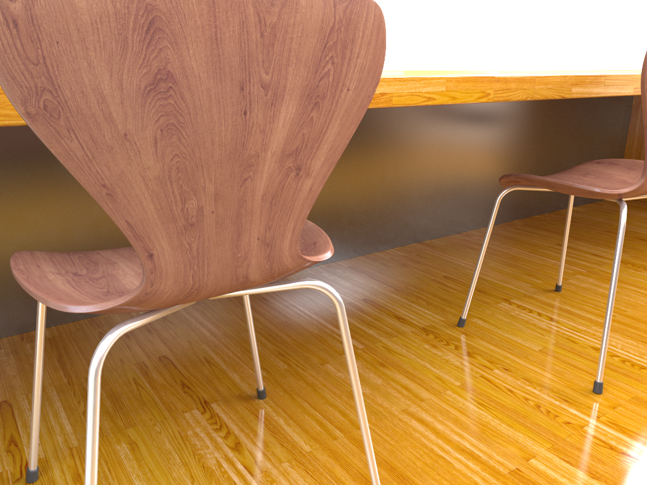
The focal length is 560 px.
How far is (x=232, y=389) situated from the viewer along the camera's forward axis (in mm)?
1126

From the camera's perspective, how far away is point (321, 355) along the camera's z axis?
126cm

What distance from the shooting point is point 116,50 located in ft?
1.51

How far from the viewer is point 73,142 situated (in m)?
0.47

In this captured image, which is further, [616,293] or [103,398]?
[616,293]

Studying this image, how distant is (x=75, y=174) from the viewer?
0.48m

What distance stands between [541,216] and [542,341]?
1.24 meters

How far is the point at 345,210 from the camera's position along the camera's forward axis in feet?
6.00

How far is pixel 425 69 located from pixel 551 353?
1.56 metres

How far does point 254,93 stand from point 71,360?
37.0 inches

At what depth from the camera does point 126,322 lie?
58 centimetres

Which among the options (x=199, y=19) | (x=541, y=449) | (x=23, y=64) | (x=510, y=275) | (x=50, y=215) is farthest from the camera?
(x=510, y=275)

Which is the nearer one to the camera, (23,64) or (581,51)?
(23,64)

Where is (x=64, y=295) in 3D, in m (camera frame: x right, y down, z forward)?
(-0.28, 0.06, 0.61)

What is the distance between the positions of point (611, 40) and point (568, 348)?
3.09m

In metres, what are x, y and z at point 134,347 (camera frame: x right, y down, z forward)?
(-0.44, 0.24, 1.29)

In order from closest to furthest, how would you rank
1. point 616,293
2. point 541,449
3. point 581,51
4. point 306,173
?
1. point 306,173
2. point 541,449
3. point 616,293
4. point 581,51

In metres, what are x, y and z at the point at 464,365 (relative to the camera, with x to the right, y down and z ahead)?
(0.31, 0.27, 1.22)

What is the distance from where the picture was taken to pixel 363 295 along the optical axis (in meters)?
1.59

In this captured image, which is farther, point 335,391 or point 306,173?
point 335,391

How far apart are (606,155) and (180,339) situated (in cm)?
222

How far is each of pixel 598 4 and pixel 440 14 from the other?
2179mm

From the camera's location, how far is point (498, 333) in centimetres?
136
